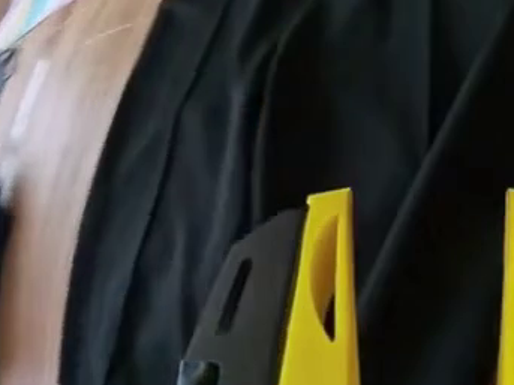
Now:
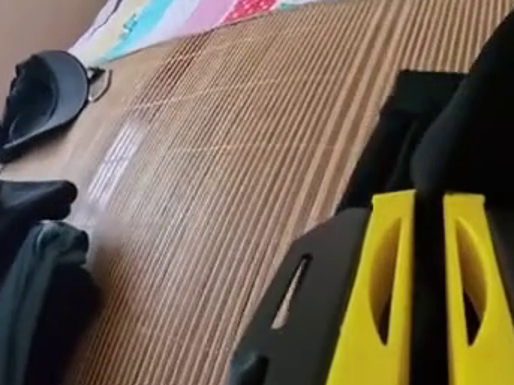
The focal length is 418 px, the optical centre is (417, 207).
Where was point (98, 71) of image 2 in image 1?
[11, 51]
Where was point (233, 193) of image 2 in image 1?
[71, 123]
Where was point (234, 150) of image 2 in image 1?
[75, 92]
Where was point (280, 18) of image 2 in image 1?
out of view
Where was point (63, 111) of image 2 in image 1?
out of view
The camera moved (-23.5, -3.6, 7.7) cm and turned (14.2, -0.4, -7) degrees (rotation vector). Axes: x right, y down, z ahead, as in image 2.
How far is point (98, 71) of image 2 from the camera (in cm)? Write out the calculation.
In image 1: (11, 51)
Lens distortion: too large to triangulate
Depth: about 56.7 cm
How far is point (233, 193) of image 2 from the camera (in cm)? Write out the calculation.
In image 1: (71, 123)
Lens distortion: too large to triangulate
Depth: about 31.9 cm
